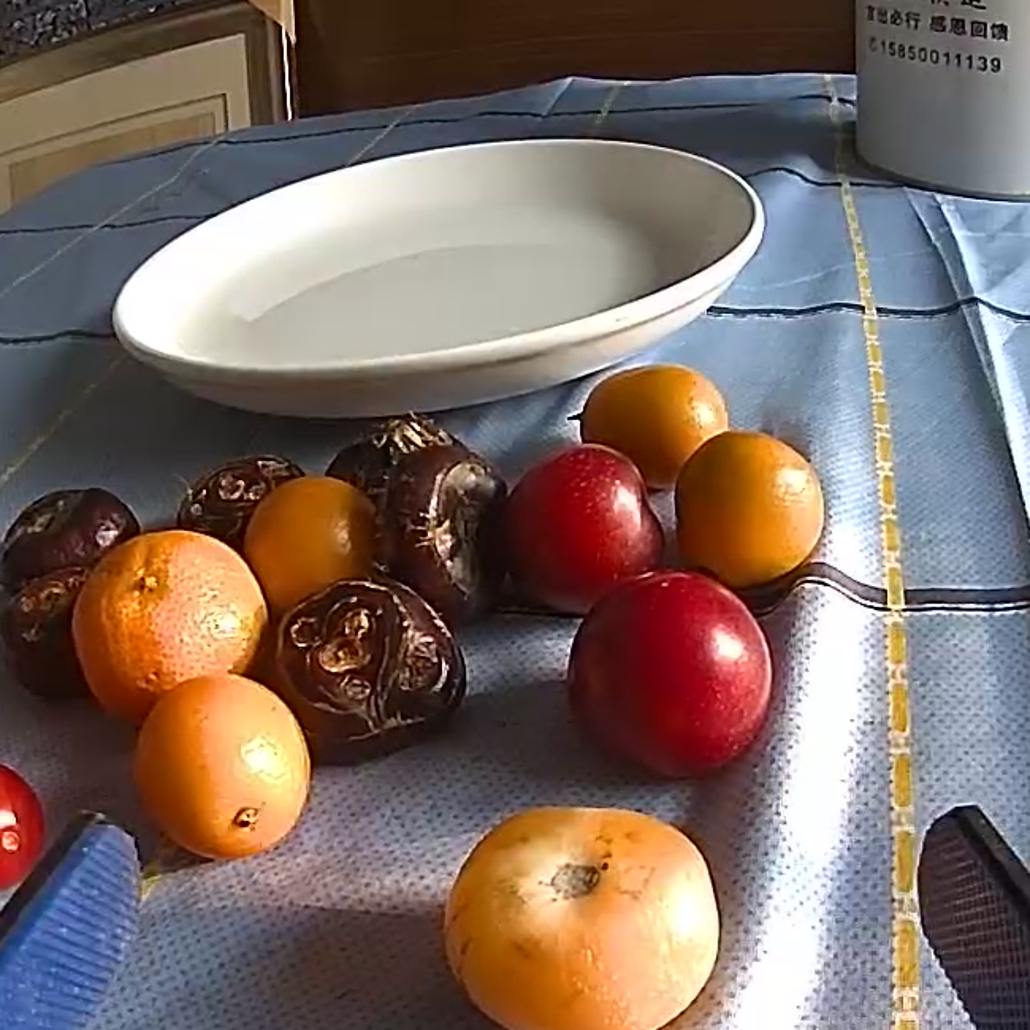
Q: To group a napkin with the shiny red fruit at x=671, y=664, which side of the photo, left or right, should it be placed on?
A: right
Q: Scanning the photo from right to left, which object comes up first: the smooth orange fruit at x=222, y=750 or the shiny red fruit at x=671, y=664?
A: the shiny red fruit
